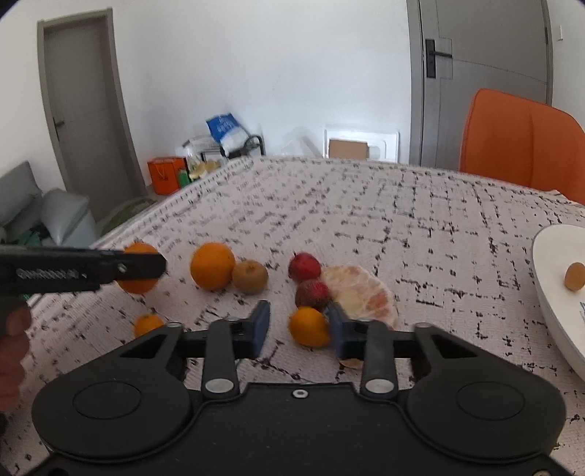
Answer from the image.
Looking through the camera, the point at 128,151 is about 2.1 m away.
Of the point at 139,92 and the point at 321,94, the more remote from the camera is the point at 139,92.
The segment joining the point at 204,149 and the point at 257,188 has a length of 1.8 m.
Of the point at 470,110 and the point at 338,28, the one in front from the camera's view is the point at 470,110.
Looking through the camera, the point at 204,149 is about 1.9 m away.
The scene depth at the point at 257,188 is 0.4 m.
